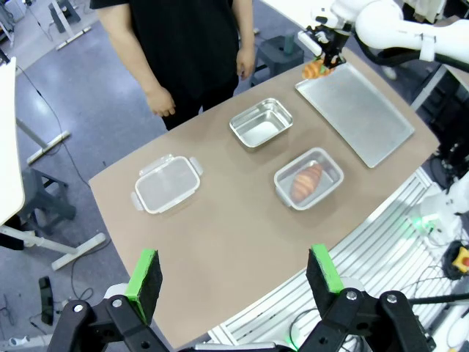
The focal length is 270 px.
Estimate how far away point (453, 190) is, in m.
0.695
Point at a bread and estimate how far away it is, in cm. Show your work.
Position in the image: (306, 180)
Opposite edges: (298, 173), (314, 190)
Size in the image = sqrt((314 - 298)**2 + (190 - 173)**2) = 23 px
Actual size ~ 7.0 cm
Distance = focal length * actual size / size in the image = 270 * 7.0 / 23 = 82.2 cm
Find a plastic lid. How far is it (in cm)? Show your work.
Position in the image: (168, 181)
Opposite edges: (138, 200), (198, 163)
Size in the image = sqrt((198 - 138)**2 + (200 - 163)**2) = 70 px
Actual size ~ 21.4 cm
Distance = focal length * actual size / size in the image = 270 * 21.4 / 70 = 82.5 cm
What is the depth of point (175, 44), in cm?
70.3
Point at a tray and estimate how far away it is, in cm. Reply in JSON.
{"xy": [344, 97], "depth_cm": 91.9}
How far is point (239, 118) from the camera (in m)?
0.843
